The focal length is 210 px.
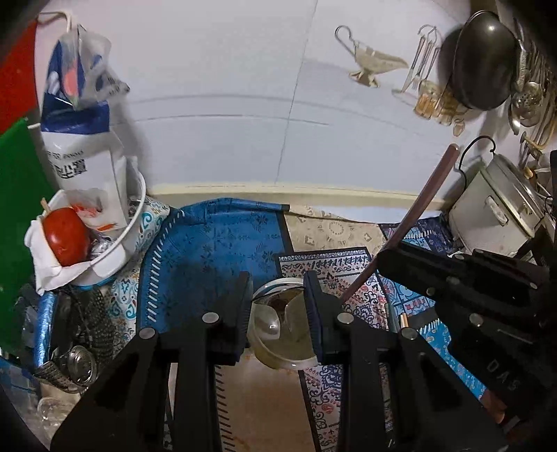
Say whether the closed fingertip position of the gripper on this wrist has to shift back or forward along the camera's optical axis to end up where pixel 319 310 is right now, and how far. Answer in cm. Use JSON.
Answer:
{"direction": "back", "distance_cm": 4.6}

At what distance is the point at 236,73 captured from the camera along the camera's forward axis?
0.716 ft

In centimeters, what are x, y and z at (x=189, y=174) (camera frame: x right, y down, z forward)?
(-14.6, -8.2, 32.4)

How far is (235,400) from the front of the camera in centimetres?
18.6

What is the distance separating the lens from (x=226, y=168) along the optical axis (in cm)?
33.1

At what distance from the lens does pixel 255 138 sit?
30.0 cm

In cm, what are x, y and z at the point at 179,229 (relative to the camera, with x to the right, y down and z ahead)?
(-16.2, 1.0, 32.2)

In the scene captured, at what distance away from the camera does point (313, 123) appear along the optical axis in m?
0.29

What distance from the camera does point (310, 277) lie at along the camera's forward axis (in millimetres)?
110

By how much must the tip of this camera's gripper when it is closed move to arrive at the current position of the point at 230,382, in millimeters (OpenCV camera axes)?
(-58, 156, 70)

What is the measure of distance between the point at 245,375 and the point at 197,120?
1.114ft

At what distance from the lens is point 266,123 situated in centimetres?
28.4

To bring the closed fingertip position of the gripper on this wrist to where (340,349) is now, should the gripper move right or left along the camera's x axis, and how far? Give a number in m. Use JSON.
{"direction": "right", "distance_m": 0.022}

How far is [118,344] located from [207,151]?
310 mm

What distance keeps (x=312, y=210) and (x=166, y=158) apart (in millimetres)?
265

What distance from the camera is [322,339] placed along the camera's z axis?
0.230ft

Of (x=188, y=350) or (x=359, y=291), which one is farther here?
(x=359, y=291)

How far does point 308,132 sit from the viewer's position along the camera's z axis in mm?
306

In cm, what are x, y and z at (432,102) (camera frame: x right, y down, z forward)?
(28.4, -22.4, 26.9)

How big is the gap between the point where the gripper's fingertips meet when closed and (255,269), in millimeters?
188

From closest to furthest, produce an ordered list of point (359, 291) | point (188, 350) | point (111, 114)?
point (188, 350)
point (111, 114)
point (359, 291)

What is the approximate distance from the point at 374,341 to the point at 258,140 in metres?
0.30

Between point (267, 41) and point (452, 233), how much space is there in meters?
0.61

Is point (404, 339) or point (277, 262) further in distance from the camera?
point (277, 262)

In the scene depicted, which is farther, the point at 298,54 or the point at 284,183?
the point at 284,183

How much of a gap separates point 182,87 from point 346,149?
27.5 cm

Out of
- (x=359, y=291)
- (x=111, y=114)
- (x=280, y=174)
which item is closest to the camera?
(x=111, y=114)
